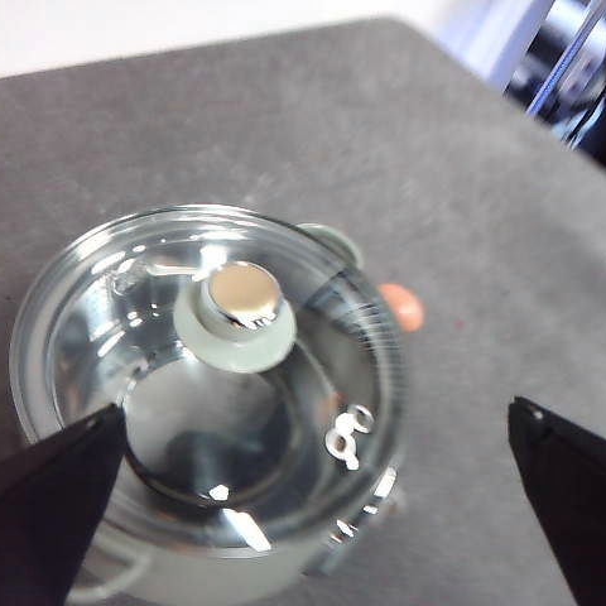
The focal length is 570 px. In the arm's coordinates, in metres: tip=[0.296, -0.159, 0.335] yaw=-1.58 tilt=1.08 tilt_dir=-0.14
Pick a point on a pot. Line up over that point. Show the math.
Pot: at (282, 573)
Where the gripper would land: below the image
Error right in the image: about 0.029 m
Error up in the image: about 0.023 m
Image right, in the arm's axes = (cos(yaw), sin(yaw)) = (cos(-1.58), sin(-1.58)) = (-0.009, -1.000)
Image up, in the arm's axes = (-sin(yaw), cos(yaw)) = (1.000, -0.009)
Move = error right * image right + error up * image up = 0.029 * (-0.009, -1.000) + 0.023 * (1.000, -0.009) = (0.023, -0.029) m
Target = tip + move = (0.296, -0.159) + (0.023, -0.029) = (0.319, -0.188) m
Length of the move = sqrt(0.023^2 + (-0.029)^2) = 0.037 m
Already lined up (within 0.02 m)? 0.037 >= 0.02, so no
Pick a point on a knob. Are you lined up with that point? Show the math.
Knob: at (239, 314)
Where the gripper would land: below the image
Error right in the image: about -0.012 m
Error up in the image: about 0.127 m
Image right, in the arm's axes = (cos(yaw), sin(yaw)) = (cos(-1.58), sin(-1.58)) = (-0.009, -1.000)
Image up, in the arm's axes = (-sin(yaw), cos(yaw)) = (1.000, -0.009)
Move = error right * image right + error up * image up = -0.012 * (-0.009, -1.000) + 0.127 * (1.000, -0.009) = (0.127, 0.011) m
Target = tip + move = (0.296, -0.159) + (0.127, 0.011) = (0.423, -0.148) m
Length of the move = sqrt(0.127^2 + 0.011^2) = 0.127 m
Lined up (within 0.02 m)? 0.127 >= 0.02, so no
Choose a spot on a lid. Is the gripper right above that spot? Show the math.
Lid: at (131, 378)
Where the gripper would land: below the image
Error right in the image: about -0.079 m
Error up in the image: about 0.179 m
Image right, in the arm's axes = (cos(yaw), sin(yaw)) = (cos(-1.58), sin(-1.58)) = (-0.009, -1.000)
Image up, in the arm's axes = (-sin(yaw), cos(yaw)) = (1.000, -0.009)
Move = error right * image right + error up * image up = -0.079 * (-0.009, -1.000) + 0.179 * (1.000, -0.009) = (0.180, 0.077) m
Target = tip + move = (0.296, -0.159) + (0.180, 0.077) = (0.476, -0.082) m
Length of the move = sqrt(0.180^2 + 0.077^2) = 0.196 m
Lined up (within 0.02 m)? 0.196 >= 0.02, so no
